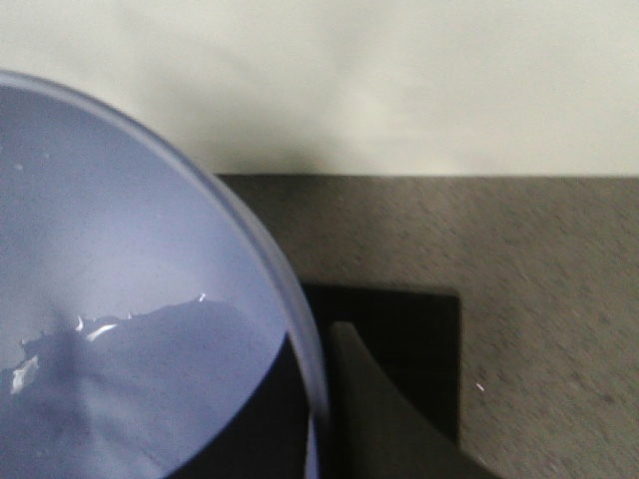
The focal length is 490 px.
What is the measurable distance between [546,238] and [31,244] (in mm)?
340

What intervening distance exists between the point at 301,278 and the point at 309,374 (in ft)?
1.016

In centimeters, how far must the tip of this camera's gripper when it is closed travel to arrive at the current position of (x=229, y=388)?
4.2

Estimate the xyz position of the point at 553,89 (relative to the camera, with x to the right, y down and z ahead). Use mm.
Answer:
(156, -95, 335)

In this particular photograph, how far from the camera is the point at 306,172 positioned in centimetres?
46.2

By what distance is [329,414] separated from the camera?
0.095m

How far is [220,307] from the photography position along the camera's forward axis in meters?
0.145

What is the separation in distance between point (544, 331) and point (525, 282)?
37mm

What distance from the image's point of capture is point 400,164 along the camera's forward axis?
0.429 m

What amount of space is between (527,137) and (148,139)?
32.4cm

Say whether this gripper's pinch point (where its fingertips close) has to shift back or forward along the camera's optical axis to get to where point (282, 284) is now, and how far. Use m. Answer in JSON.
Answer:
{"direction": "forward", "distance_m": 0.019}

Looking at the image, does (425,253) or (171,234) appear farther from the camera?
(425,253)

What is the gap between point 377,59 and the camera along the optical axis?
333 millimetres

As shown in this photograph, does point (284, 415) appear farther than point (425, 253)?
No

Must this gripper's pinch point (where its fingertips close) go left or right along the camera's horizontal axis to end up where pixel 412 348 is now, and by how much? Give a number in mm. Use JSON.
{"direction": "right", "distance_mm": 62}

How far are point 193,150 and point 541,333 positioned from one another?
0.331 m

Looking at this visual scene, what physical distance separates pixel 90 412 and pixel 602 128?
37.0cm

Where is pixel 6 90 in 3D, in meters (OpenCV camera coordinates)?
(-0.080, -0.035, 0.124)

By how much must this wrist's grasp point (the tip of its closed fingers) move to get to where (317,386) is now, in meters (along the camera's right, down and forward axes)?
(-0.002, -0.002, -0.024)

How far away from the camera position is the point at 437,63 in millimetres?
329

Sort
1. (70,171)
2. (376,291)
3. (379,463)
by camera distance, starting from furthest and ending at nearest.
(376,291), (70,171), (379,463)

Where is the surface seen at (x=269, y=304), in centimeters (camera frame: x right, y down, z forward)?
(-1.5, 2.1, 13.8)

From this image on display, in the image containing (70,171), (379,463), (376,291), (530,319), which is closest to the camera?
(379,463)

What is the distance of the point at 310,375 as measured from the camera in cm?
9.1

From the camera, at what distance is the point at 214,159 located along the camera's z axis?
46.7 centimetres

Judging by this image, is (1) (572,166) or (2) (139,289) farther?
(1) (572,166)

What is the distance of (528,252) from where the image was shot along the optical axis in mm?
368
